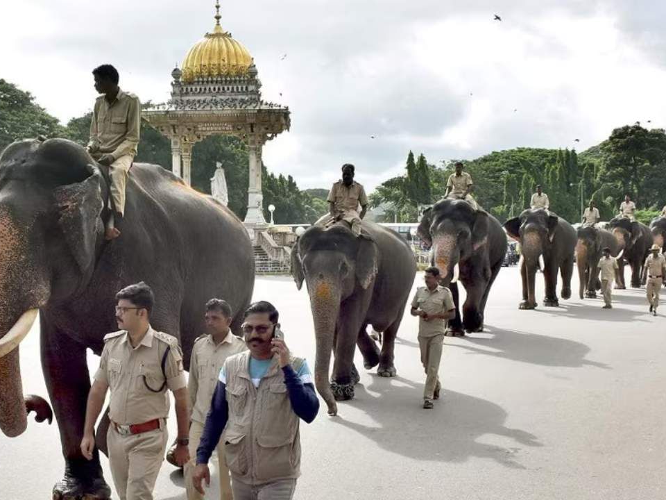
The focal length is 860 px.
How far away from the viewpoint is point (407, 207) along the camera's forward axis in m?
79.2

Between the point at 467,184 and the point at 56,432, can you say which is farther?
the point at 467,184

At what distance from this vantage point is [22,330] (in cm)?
419

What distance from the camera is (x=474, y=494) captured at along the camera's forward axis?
5.63 metres

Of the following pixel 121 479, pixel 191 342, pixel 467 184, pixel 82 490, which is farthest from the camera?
pixel 467 184

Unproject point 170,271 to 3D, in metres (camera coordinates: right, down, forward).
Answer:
(-1.05, 0.14, 5.51)

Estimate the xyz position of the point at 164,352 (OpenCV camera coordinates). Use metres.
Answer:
(-0.88, 0.54, 4.46)

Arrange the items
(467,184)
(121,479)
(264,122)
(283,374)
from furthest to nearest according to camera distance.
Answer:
(264,122) > (467,184) > (121,479) > (283,374)

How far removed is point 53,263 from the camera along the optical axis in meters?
4.60

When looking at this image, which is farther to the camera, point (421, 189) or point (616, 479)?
point (421, 189)

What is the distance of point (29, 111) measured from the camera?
52.4 metres

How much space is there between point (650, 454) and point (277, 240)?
109 ft

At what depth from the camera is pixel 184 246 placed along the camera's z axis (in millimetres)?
5949

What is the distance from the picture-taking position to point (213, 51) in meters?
43.0

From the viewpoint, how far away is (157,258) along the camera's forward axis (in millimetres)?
5399

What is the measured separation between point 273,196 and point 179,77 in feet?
97.4

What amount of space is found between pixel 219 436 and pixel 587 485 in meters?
3.09

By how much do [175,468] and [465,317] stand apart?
346 inches

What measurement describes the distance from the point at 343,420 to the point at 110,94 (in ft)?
12.0

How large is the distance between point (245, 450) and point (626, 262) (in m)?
27.1

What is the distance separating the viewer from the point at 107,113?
5731 millimetres

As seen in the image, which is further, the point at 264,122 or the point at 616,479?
the point at 264,122

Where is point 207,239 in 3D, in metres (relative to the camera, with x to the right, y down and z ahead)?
(-0.95, -0.08, 6.41)
